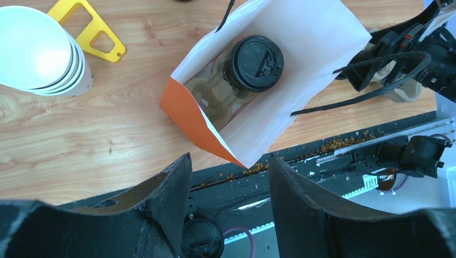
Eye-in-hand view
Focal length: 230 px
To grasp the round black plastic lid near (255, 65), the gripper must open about 8.4 centimeters.
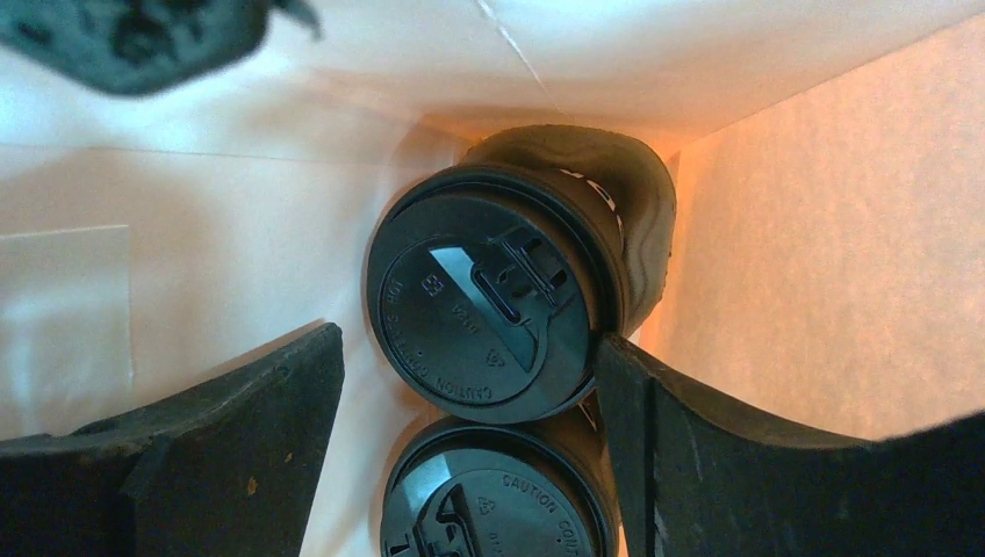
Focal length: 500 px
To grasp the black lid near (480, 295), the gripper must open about 6.1 centimeters.
